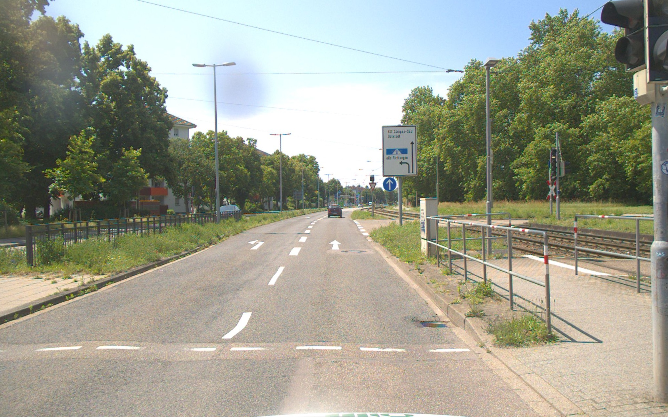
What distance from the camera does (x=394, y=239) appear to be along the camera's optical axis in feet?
61.0

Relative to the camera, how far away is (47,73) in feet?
141

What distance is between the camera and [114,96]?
55.9m

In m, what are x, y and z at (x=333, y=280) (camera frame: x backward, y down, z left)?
(-11.22, 1.45, 0.12)

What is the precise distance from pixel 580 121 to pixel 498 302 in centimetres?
7117

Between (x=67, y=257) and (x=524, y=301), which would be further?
(x=67, y=257)

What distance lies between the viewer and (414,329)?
7.03 metres

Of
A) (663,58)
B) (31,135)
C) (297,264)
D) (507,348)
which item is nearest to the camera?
(663,58)

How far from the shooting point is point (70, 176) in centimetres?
3679

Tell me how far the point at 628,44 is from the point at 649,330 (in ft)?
10.1

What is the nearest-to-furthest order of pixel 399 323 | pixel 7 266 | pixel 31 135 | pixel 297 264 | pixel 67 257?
pixel 399 323
pixel 7 266
pixel 67 257
pixel 297 264
pixel 31 135

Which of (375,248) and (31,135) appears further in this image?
(31,135)

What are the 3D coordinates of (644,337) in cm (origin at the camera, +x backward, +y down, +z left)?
(-574, 129, -311)

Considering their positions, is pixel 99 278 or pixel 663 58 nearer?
pixel 663 58

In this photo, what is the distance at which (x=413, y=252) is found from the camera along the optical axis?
14114mm

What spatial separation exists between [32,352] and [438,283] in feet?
20.7

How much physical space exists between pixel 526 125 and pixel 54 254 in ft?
236

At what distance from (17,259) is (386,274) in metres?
8.54

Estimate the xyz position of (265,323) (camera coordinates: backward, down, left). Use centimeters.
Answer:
(-726, 146, 95)

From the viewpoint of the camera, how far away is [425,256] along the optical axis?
13726 mm

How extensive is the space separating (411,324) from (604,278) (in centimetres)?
385

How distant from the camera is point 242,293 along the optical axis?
384 inches

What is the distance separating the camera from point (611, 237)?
796 inches
